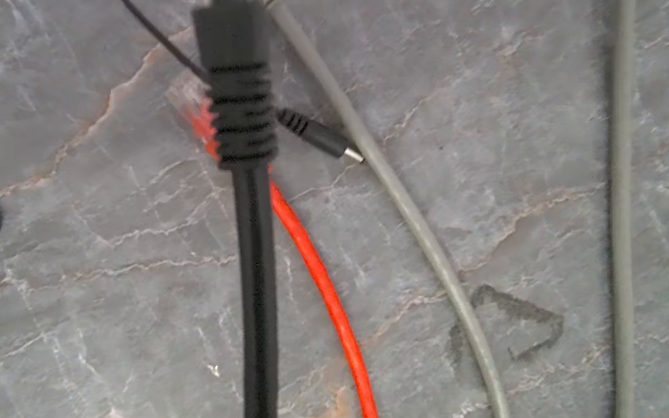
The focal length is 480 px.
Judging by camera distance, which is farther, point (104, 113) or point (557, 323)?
point (557, 323)

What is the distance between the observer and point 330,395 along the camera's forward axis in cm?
18.4

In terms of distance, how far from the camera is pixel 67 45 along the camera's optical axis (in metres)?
0.151

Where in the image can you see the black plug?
(234,35)

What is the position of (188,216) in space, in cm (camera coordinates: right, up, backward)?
(-5.2, -0.2, -16.6)

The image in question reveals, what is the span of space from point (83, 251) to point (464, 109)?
0.489 feet

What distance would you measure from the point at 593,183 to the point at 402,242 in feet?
0.270

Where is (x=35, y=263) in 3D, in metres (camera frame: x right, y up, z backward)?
(-0.104, -0.018, -0.151)

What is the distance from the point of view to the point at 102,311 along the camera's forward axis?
0.521 feet

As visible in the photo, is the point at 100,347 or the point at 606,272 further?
the point at 606,272

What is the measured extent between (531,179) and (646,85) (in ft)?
0.197

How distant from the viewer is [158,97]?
16.1cm

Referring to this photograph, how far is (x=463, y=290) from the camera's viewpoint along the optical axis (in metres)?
0.198

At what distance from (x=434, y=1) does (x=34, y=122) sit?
5.91 inches

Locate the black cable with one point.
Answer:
(255, 279)

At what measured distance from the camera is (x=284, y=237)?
0.176 meters

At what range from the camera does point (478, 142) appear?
196mm

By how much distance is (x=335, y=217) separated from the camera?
18.1 centimetres

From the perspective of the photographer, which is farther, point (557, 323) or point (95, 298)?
point (557, 323)
